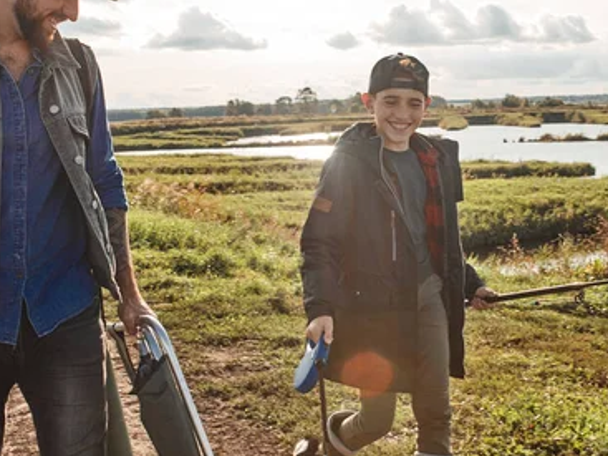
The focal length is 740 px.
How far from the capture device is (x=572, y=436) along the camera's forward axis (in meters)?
5.12

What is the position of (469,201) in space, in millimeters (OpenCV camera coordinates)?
(6313, -1007, 27678)

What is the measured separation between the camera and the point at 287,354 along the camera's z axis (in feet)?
26.4

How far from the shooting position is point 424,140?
3.96 m

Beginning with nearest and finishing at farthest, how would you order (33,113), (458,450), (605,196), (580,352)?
1. (33,113)
2. (458,450)
3. (580,352)
4. (605,196)

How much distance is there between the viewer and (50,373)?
279 centimetres

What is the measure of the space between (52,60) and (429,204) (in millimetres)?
1950

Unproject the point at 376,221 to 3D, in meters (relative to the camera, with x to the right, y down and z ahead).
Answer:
(0.37, -0.03, 3.71)

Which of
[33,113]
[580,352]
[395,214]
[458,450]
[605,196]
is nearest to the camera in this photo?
[33,113]

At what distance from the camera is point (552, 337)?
10.6 metres

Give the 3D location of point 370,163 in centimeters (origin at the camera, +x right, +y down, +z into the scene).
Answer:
(34, -33, 374)

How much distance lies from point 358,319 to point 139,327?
3.80 feet

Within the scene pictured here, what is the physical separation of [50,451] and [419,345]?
5.93ft

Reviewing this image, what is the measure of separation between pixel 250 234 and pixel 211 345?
9.45 metres

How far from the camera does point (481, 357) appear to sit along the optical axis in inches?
341

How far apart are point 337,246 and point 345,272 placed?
161 mm

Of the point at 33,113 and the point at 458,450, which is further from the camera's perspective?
the point at 458,450

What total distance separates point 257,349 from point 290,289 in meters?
3.33

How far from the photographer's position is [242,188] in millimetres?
35034

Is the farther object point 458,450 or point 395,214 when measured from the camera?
point 458,450

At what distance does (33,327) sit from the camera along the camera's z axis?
2728 mm

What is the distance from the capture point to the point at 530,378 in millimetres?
7770

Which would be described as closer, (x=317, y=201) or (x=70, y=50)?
(x=70, y=50)
